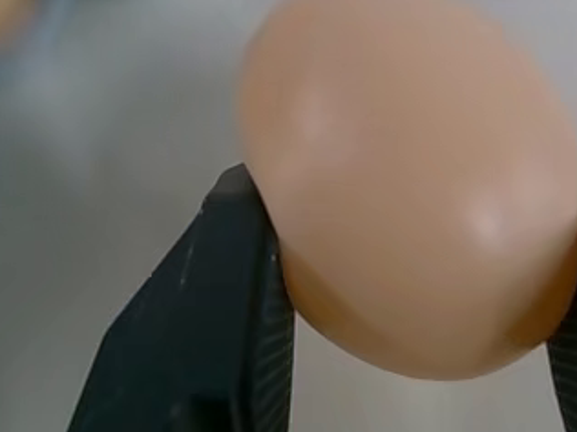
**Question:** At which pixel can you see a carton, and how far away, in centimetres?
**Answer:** I can't tell, because I don't see any carton.

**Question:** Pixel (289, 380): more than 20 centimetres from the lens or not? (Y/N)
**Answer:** N

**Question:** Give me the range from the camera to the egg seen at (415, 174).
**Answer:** Approximately 6.9 centimetres.

